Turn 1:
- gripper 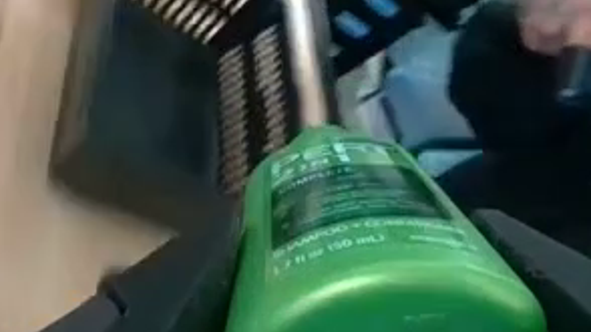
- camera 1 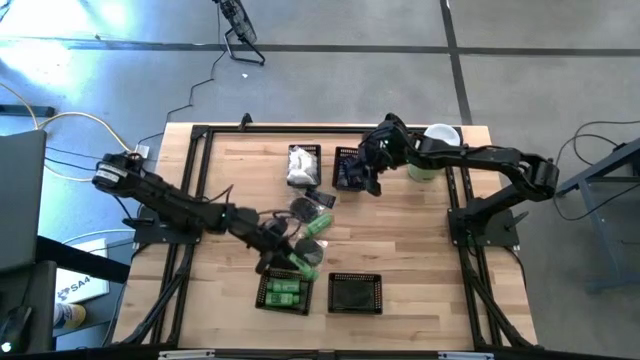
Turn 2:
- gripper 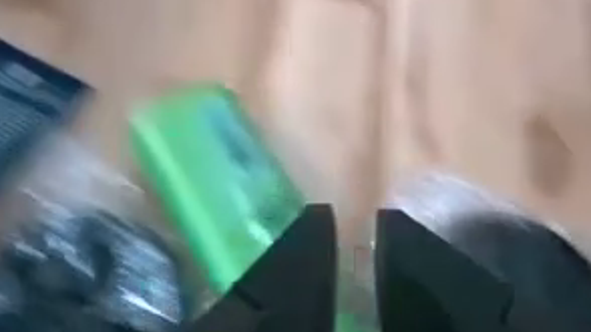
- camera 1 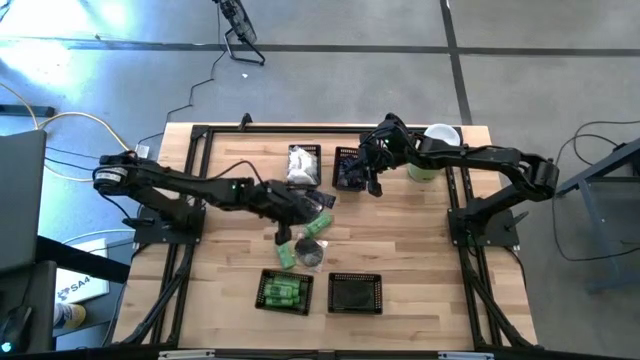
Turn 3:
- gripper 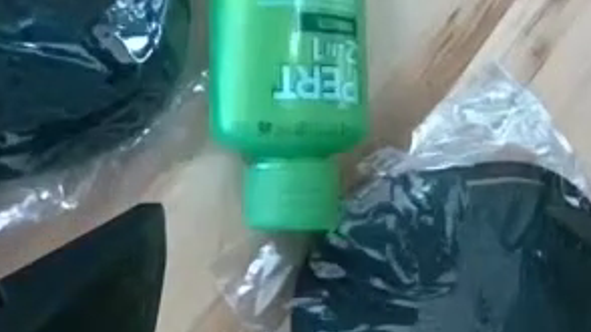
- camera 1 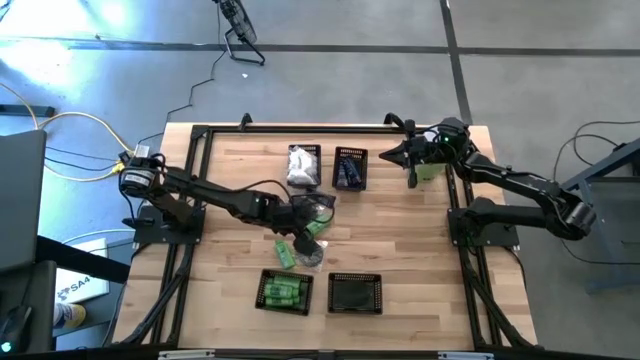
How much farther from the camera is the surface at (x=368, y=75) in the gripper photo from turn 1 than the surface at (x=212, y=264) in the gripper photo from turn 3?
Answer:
607 mm.
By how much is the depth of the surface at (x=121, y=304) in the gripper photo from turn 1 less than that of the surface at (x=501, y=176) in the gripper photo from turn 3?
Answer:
103 mm.
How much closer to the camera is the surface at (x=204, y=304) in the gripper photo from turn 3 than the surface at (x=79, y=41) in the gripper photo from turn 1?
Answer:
112 mm.
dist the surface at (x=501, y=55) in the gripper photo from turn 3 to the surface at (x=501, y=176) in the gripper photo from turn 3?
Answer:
35 mm.
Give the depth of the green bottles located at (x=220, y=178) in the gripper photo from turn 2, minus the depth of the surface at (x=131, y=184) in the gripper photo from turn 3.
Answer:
41 mm.
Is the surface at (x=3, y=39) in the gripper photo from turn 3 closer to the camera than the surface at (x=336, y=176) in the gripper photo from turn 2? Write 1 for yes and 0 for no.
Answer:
1
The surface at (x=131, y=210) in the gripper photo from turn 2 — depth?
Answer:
215 mm.
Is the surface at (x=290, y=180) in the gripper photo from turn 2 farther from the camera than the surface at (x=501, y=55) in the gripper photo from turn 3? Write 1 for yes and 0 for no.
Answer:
1
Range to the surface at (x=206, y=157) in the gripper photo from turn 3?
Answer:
162 mm.
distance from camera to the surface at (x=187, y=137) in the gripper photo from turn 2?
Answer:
202 mm.
